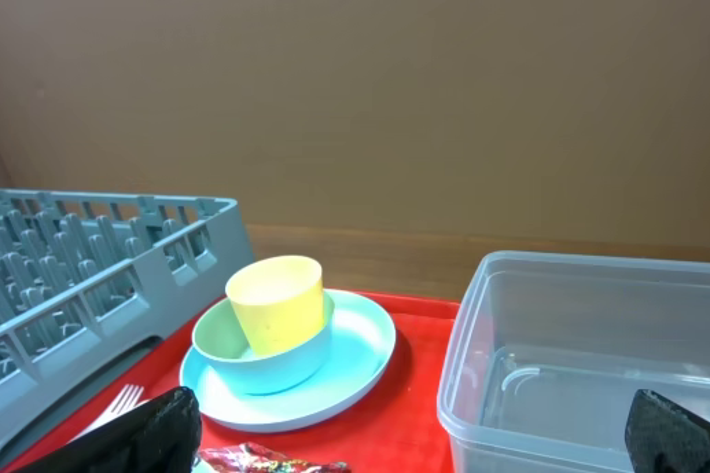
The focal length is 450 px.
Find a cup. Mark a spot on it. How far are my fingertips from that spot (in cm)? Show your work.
Where the fingertips would meet: at (412, 409), depth ≈ 9.5 cm
Cup: at (282, 274), depth ≈ 37.2 cm
Forward = object depth - fingertip depth = 37.2 - 9.5 = 27.7 cm
Right of the fingertips ≈ -10.9 cm
Down from the fingertips ≈ -1.1 cm
Distance = √(forward² + right² + down²) = √(27.7² + (-10.9)² + (-1.1)²) = 29.8 cm
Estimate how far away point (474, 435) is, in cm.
19.9
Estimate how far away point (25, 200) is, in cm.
65.1
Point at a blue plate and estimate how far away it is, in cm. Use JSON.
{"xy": [284, 411], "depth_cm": 33.7}
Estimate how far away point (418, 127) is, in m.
0.602
